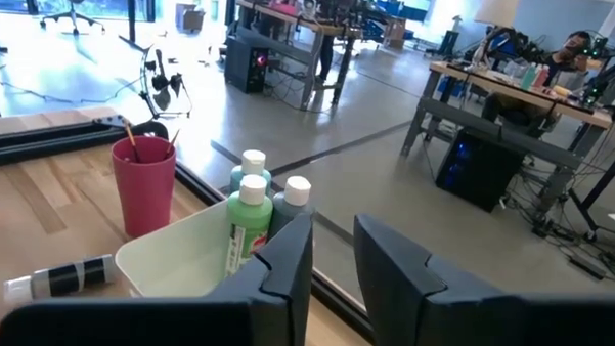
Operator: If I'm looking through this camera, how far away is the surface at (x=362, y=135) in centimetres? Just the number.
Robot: 323
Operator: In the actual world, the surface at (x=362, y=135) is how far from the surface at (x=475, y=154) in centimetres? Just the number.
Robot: 111
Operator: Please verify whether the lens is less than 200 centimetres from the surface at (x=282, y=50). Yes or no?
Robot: no
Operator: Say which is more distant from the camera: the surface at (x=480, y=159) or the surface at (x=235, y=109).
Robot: surface at (x=235, y=109)
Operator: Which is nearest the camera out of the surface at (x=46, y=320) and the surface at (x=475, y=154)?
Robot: surface at (x=46, y=320)
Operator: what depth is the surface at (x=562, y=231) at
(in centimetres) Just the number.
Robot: 233
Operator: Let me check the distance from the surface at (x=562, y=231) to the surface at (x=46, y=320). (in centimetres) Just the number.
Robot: 296
